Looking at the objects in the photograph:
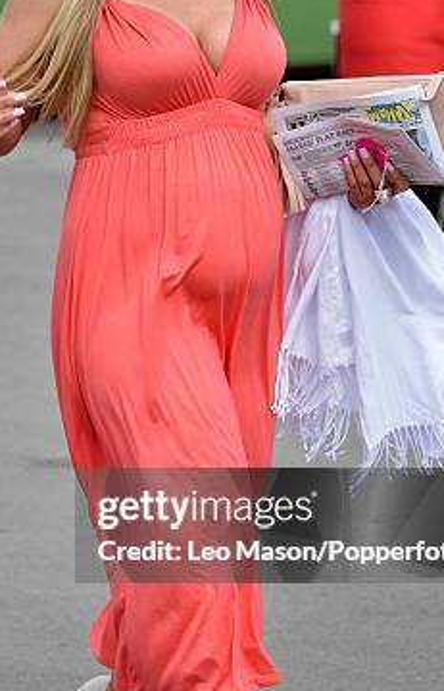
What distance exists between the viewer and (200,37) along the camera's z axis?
4.01 meters

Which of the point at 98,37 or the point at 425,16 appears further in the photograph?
the point at 425,16

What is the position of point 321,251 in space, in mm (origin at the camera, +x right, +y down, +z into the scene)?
(198, -186, 4340)

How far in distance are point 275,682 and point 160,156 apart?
0.98 meters

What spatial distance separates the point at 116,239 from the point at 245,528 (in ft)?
1.89

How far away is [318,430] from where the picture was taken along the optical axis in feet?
14.7

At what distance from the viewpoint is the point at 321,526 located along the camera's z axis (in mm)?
6253

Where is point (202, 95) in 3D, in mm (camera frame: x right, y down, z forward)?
(-35, -457, 4009)

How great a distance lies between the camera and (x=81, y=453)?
409cm

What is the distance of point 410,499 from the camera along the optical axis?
5.64 metres

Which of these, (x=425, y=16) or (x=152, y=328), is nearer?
(x=152, y=328)

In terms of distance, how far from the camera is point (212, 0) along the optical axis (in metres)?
4.06

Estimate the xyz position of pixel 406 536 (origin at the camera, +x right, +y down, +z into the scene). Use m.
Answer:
(0.51, 0.52, 6.04)

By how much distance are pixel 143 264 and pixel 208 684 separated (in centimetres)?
76

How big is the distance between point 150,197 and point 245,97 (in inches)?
10.9

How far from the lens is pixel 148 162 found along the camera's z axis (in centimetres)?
398

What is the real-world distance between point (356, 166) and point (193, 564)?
0.87m

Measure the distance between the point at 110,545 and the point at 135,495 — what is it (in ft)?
0.54

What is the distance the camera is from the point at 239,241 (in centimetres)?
400

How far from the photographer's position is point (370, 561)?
6.11 m

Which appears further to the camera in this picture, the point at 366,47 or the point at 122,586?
the point at 366,47
